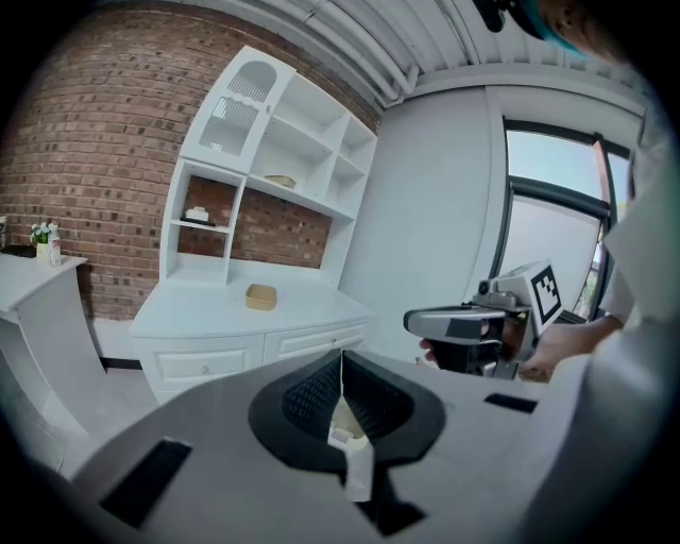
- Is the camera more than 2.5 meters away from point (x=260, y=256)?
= no
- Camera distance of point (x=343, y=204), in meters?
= 1.160
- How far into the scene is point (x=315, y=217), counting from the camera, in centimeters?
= 125.2
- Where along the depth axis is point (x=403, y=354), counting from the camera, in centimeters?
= 104.7
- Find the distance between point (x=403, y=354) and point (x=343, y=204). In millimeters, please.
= 1192
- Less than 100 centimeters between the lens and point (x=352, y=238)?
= no
